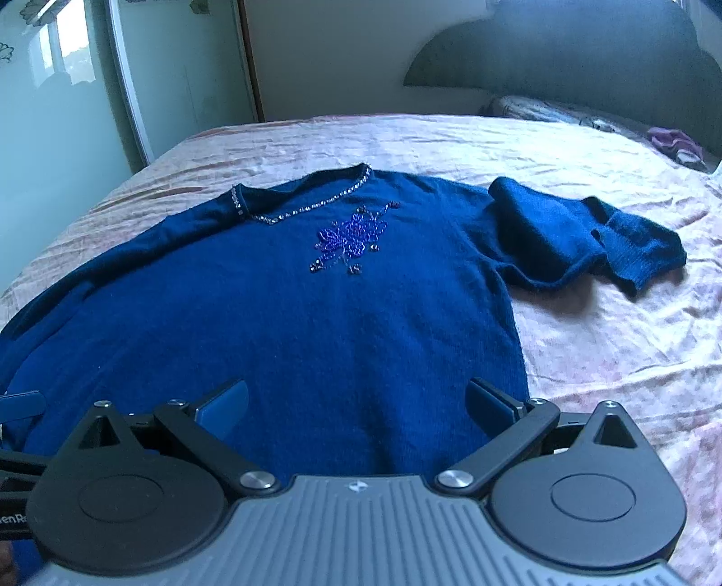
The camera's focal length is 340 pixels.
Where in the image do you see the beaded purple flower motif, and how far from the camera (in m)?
<352, 236>, 0.294 m
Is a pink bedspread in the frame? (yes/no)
Yes
